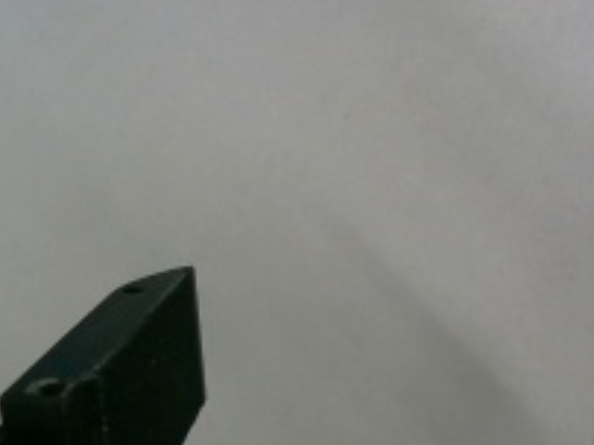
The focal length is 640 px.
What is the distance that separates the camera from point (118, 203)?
0.197m

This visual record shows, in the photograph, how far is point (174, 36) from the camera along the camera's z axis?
0.203 meters

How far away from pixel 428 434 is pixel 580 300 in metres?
0.055

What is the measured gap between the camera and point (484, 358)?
165 mm

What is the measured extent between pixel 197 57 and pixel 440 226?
0.294 feet

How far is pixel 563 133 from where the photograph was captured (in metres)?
0.172

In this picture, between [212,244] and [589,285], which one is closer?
[589,285]

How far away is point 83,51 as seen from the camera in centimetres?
20.9

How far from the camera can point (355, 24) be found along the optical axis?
0.191 meters

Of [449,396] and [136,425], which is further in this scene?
[449,396]

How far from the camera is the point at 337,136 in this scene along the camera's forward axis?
186mm

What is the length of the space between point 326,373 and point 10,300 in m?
0.098

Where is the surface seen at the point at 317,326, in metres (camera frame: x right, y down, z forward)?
(0.006, 0.029, 0.177)

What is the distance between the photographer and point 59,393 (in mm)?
68

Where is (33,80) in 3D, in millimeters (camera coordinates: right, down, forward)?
(-81, -43, 211)

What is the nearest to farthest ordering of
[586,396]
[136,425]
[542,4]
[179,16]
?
1. [136,425]
2. [586,396]
3. [542,4]
4. [179,16]

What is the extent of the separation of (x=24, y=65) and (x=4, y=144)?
26mm

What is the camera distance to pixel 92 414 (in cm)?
7.0

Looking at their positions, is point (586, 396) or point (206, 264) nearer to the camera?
point (586, 396)

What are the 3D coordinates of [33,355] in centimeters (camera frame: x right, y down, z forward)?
(-7.7, 4.0, 19.5)

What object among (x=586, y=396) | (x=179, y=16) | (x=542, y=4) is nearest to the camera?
(x=586, y=396)

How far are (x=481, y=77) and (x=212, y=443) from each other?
128 millimetres
